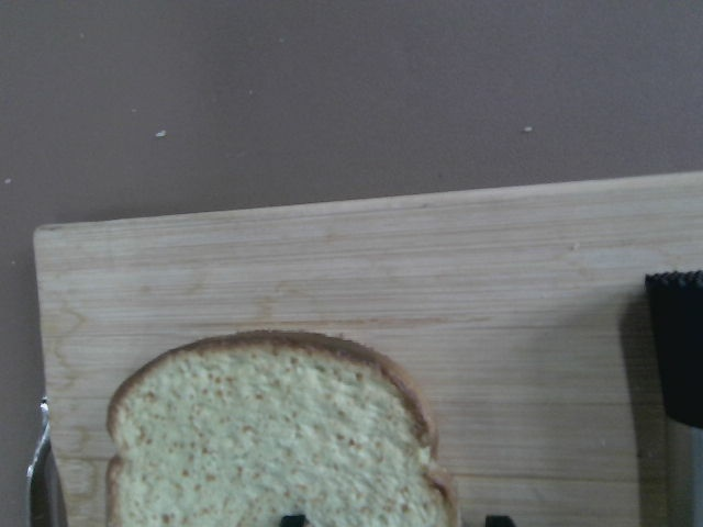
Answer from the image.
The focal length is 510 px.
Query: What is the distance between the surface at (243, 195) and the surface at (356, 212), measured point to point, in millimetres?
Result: 50
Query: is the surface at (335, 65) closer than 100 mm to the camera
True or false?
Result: False
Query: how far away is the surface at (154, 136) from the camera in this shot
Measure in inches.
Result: 8
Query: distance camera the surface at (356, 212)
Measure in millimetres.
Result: 162
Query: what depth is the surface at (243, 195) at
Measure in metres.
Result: 0.19
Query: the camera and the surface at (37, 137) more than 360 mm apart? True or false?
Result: False
